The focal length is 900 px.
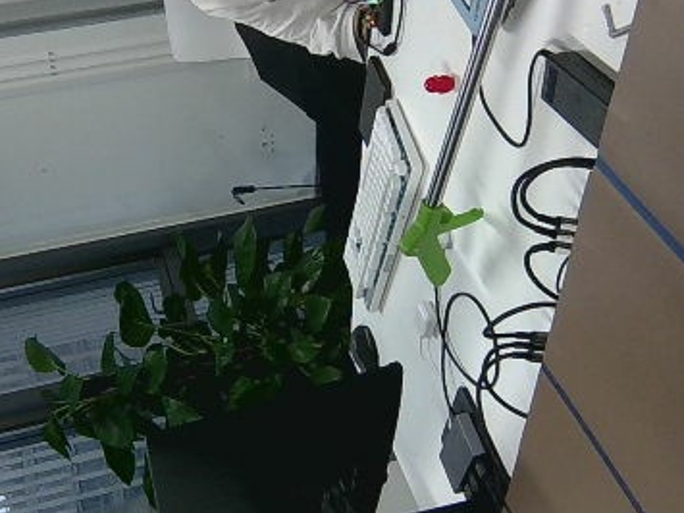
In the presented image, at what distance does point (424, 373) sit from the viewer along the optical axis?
4.688 feet

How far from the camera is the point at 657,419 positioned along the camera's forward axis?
70.3 cm

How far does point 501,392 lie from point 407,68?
44.9cm

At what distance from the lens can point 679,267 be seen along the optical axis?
63.9 centimetres

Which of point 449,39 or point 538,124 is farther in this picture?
point 449,39

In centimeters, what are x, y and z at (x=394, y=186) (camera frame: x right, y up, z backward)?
(7.4, 10.2, -129.8)

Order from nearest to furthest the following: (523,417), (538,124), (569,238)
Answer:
1. (569,238)
2. (538,124)
3. (523,417)

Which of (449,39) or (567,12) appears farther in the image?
(449,39)

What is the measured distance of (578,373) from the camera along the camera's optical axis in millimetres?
808

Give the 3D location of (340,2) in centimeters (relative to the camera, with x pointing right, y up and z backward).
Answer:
(-0.4, 47.8, -168.5)

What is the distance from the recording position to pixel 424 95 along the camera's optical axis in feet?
3.899

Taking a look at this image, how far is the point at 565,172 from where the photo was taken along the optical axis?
0.883m

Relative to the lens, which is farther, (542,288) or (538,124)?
(538,124)

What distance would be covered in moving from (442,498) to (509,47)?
0.793 m

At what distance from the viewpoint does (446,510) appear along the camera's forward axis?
4.108 ft

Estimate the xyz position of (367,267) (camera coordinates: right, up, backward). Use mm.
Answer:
(41, -17, -1497)

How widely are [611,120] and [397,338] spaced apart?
0.891 meters

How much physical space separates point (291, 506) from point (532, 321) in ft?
1.391

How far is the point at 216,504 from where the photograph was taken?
1135 mm

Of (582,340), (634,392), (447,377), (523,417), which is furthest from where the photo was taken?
(447,377)

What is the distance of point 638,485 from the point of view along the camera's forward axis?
29.63 inches

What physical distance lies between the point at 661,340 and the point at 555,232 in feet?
0.642

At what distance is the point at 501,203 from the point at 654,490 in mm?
407
